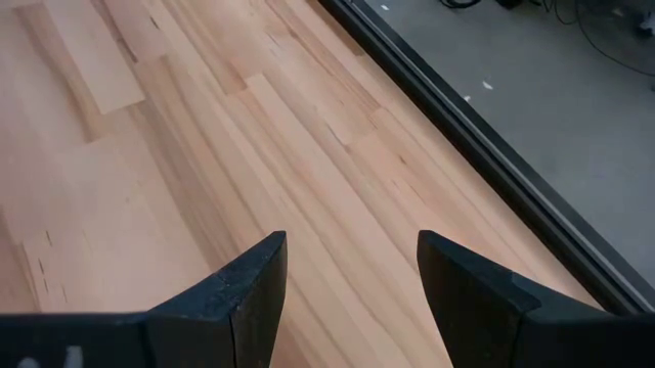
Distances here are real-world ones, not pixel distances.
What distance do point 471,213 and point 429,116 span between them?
120 millimetres

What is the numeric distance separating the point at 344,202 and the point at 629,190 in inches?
76.04

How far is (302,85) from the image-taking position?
368 millimetres

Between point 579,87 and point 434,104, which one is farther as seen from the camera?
point 579,87

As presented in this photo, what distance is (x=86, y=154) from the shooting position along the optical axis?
289mm

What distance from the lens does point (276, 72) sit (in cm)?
37.1

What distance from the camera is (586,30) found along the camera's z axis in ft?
6.97

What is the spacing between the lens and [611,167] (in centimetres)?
163.0

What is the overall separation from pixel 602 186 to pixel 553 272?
1.67m

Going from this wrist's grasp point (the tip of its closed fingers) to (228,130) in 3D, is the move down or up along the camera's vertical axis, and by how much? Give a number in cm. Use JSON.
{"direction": "up", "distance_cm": 7.3}

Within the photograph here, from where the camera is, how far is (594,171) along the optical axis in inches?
62.84

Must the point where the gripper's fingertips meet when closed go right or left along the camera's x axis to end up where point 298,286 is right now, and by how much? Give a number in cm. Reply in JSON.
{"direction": "left", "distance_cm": 3.2}

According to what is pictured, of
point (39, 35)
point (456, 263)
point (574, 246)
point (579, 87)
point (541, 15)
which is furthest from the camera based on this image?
point (541, 15)

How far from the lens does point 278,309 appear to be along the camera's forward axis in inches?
3.63

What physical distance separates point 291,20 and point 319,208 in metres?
0.26

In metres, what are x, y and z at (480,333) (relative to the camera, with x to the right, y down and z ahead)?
(0.034, 0.032, 0.072)

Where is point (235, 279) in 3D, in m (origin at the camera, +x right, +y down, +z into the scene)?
(-0.019, 0.020, 0.070)

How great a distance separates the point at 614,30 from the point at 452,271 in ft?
9.88

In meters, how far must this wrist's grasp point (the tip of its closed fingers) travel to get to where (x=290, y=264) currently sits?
0.18

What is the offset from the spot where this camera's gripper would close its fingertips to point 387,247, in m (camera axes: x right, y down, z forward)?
(0.045, 0.037, 0.187)

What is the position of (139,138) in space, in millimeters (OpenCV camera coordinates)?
(-171, -44, 305)

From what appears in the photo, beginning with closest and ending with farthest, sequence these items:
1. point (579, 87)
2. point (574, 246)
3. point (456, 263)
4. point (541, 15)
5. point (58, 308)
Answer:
point (456, 263) < point (58, 308) < point (574, 246) < point (579, 87) < point (541, 15)

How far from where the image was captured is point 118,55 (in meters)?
0.34

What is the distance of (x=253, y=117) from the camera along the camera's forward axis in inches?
13.28

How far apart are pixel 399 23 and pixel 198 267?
1.93 metres

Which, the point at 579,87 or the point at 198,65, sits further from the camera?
the point at 579,87
